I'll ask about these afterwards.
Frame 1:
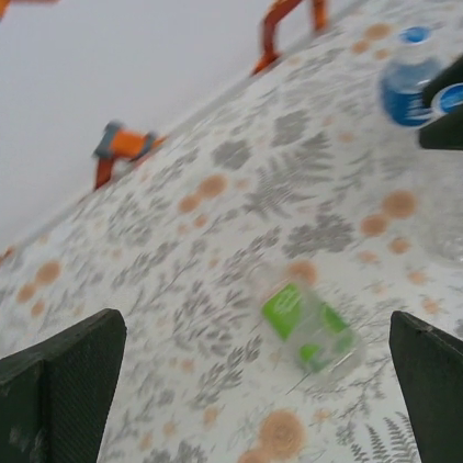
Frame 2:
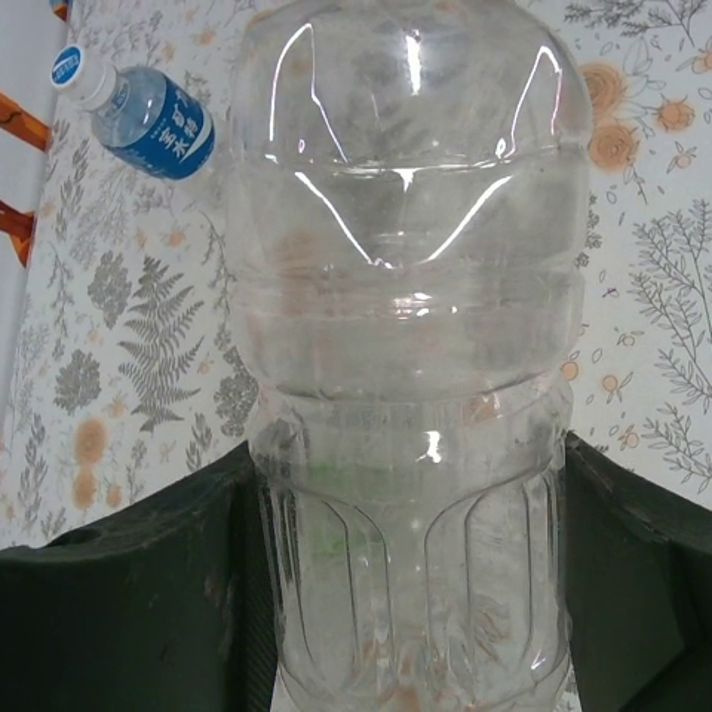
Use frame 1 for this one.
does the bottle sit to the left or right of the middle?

right

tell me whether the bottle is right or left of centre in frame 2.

left

